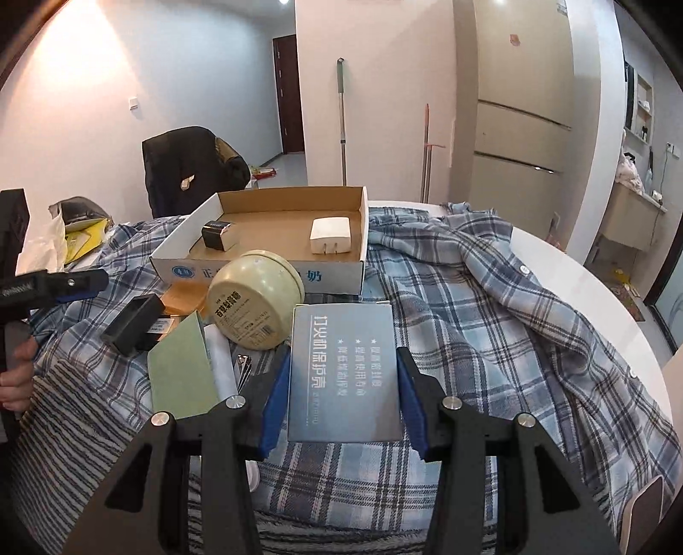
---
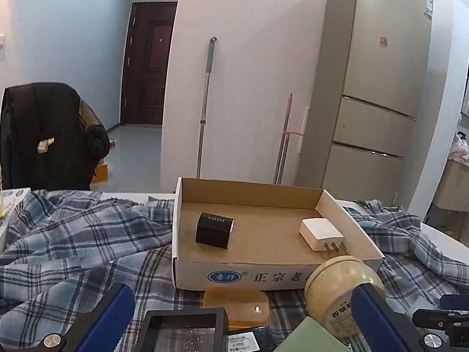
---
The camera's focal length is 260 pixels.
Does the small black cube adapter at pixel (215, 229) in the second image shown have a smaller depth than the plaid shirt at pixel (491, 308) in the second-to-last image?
Nope.
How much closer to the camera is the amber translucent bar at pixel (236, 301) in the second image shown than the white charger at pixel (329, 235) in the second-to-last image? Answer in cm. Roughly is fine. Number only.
6
